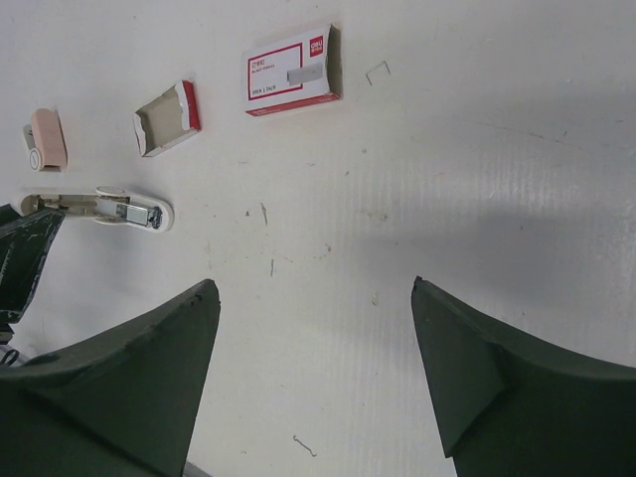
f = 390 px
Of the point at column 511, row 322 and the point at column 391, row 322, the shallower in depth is the point at column 511, row 322.
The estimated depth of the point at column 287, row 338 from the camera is twenty-seven centimetres.
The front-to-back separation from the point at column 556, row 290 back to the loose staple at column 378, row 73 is four centimetres.
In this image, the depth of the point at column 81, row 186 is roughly forty-two centimetres.
